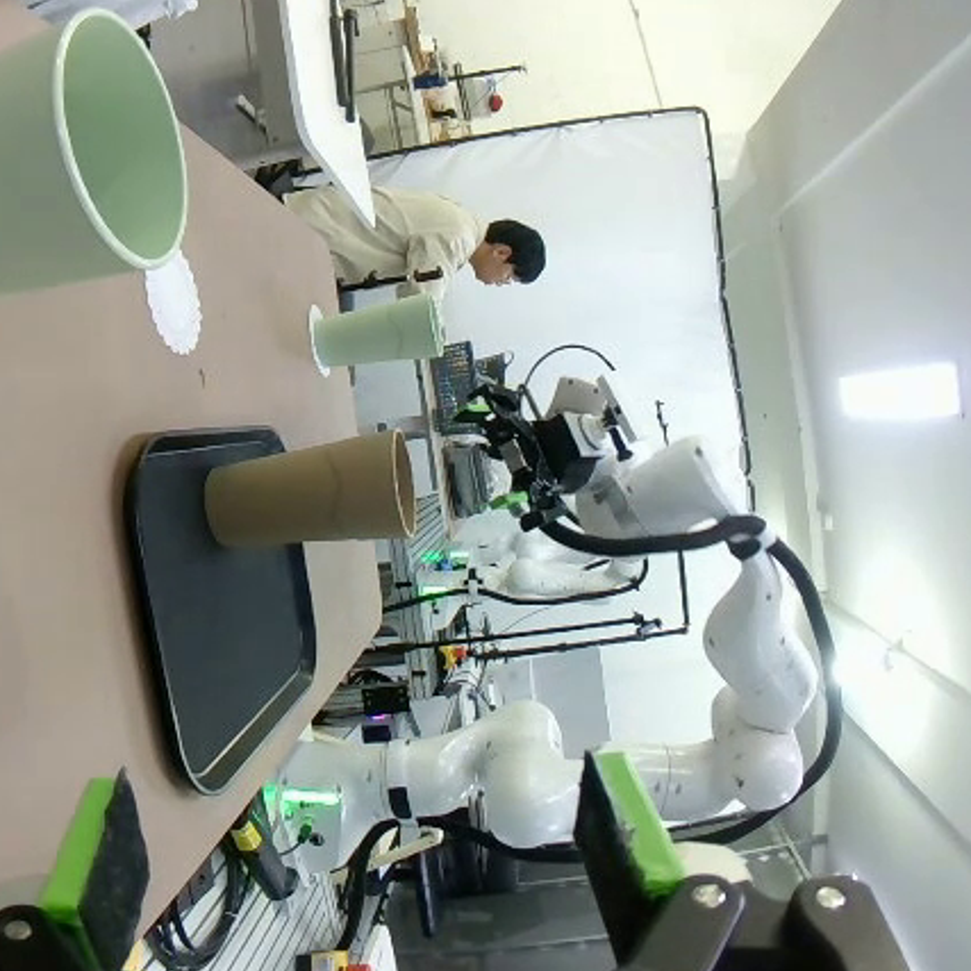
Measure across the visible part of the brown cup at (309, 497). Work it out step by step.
Physical size ≈ 6.7 cm
Edge pixels: (303, 452), (315, 540)
Size in the image = √((315 - 303)² + (540 - 452)²) = 89 px
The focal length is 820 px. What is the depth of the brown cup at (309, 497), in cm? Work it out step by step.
Depth = focal length × physical size / size in the image = 820 × 6.7 / 89 = 61.7 cm
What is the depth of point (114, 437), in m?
0.522
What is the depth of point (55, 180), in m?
0.198
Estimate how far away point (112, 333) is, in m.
0.530
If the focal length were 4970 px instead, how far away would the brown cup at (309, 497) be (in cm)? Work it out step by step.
Depth = focal length × physical size / size in the image = 4970 × 6.7 / 89 = 374.1 cm
